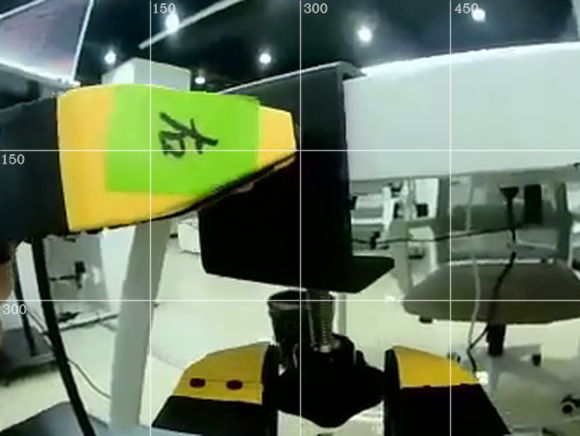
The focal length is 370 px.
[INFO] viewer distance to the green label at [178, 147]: 6.3 cm
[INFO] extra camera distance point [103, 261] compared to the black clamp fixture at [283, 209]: 180.3 cm
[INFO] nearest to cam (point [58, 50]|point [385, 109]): point [385, 109]
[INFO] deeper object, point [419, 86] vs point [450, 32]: point [450, 32]
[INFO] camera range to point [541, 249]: 105.9 cm
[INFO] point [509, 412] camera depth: 85.3 cm
